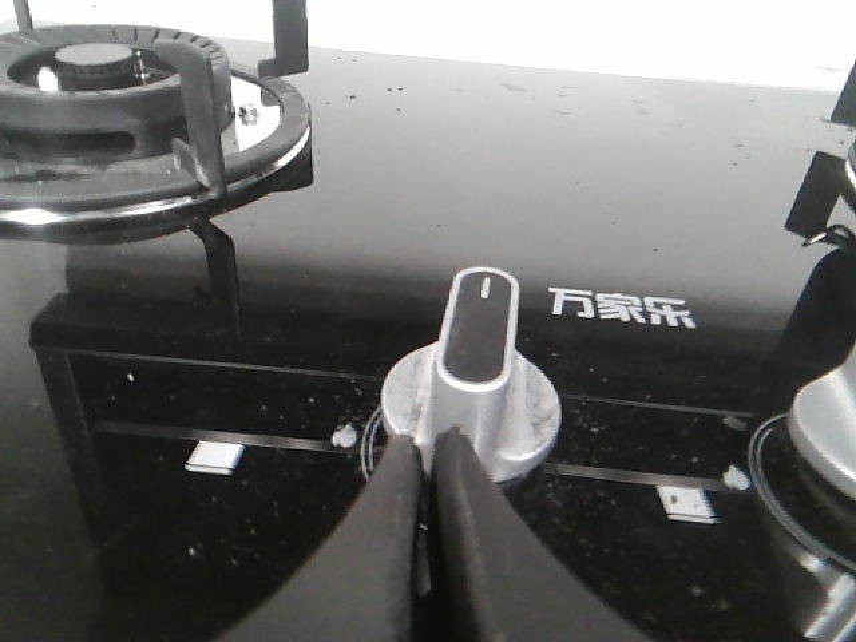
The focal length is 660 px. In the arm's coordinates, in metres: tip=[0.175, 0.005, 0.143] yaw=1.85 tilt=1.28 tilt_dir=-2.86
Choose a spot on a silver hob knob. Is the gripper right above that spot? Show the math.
Silver hob knob: pixel (475, 368)
Spot straight below the gripper: (418, 583)
Offset right in the image ≈ 0.009 m
Offset up in the image ≈ 0.022 m
Image right, in the arm's axes = (cos(yaw), sin(yaw)) = (cos(1.85), sin(1.85)) = (-0.276, 0.961)
Image up, in the arm's axes = (-sin(yaw), cos(yaw)) = (-0.961, -0.276)
Move = offset right × image right + offset up × image up = 0.009 × (-0.276, 0.961) + 0.022 × (-0.961, -0.276) = (-0.024, 0.003) m
Target = tip + move = (0.175, 0.005) + (-0.024, 0.003) = (0.151, 0.008) m
Length of the move = √((-0.024)² + 0.003²) = 0.024 m
Lined up (within 0.02 m)? 0.024 ≥ 0.02, so no
